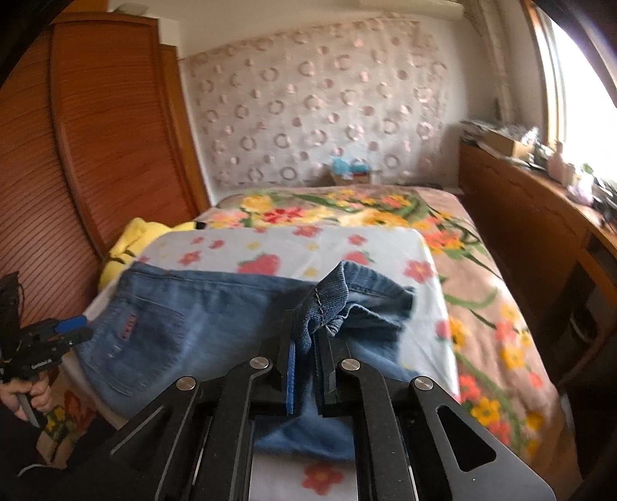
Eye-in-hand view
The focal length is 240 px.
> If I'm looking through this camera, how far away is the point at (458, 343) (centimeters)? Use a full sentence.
Measured from the camera, the point at (458, 343) is 46.6 cm away.
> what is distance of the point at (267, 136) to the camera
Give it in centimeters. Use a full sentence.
The point at (267, 136) appears at a camera distance of 192.6 cm.
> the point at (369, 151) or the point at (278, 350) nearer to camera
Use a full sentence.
Comparing how far the point at (369, 151) and the point at (278, 350) are from the camera, the nearer is the point at (278, 350).
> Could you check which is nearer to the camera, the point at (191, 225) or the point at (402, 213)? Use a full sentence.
In the comparison between the point at (191, 225) and the point at (402, 213), the closer to the camera is the point at (191, 225).
